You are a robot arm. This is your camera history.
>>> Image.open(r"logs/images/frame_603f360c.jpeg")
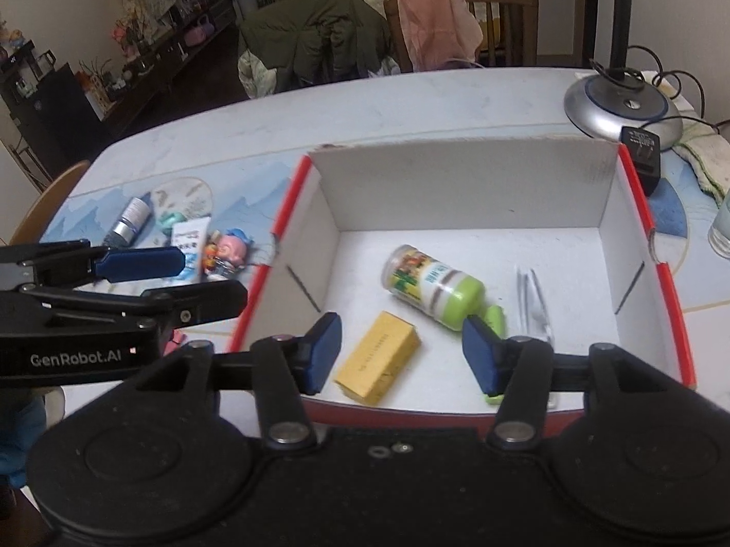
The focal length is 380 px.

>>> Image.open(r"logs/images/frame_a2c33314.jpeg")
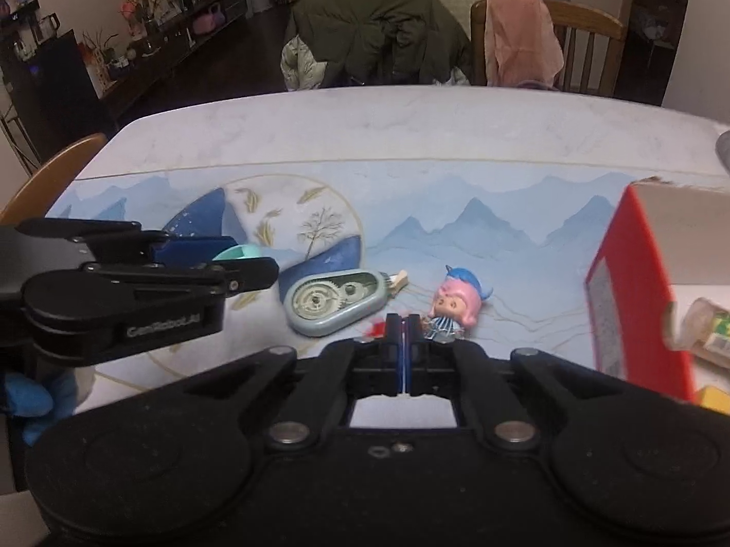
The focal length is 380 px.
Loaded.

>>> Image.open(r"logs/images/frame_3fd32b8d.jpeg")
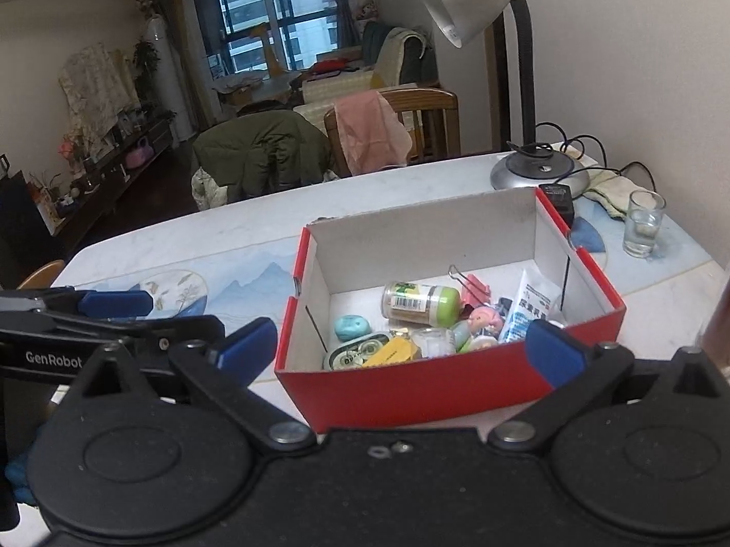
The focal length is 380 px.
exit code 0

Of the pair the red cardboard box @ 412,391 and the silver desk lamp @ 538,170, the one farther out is the silver desk lamp.
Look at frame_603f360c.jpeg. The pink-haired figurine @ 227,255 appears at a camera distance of 15 inches.
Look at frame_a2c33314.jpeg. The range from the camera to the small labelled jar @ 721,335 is 8 inches.
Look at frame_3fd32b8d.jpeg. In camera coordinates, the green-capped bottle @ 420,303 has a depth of 16 inches.
